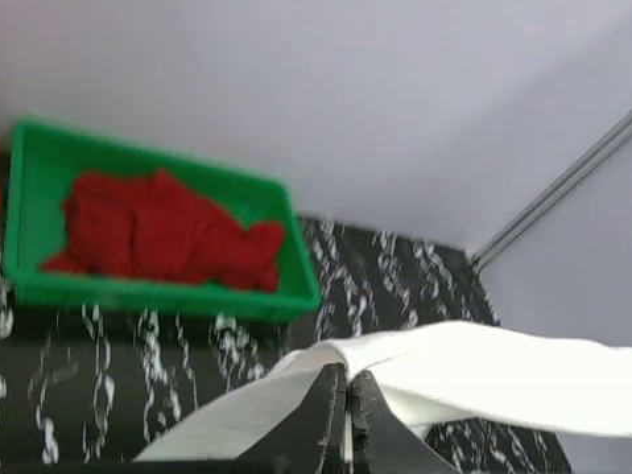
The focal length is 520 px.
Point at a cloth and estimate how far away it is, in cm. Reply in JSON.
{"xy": [136, 226], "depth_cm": 62.4}
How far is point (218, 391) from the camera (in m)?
0.62
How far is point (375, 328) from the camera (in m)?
0.84
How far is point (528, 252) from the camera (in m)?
1.11
